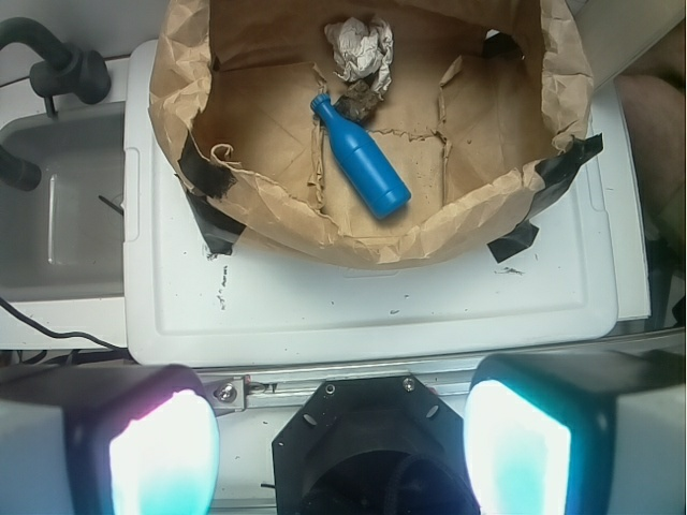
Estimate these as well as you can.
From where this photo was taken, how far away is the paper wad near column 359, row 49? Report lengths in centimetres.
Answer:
28.0 centimetres
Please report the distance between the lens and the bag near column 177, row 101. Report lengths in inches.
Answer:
7.9 inches
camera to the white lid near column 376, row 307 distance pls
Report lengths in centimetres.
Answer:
30.9 centimetres
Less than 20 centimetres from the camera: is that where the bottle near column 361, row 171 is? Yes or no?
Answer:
no
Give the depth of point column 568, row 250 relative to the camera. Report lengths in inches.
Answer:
12.1 inches
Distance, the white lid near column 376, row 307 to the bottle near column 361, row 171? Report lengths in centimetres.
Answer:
11.6 centimetres
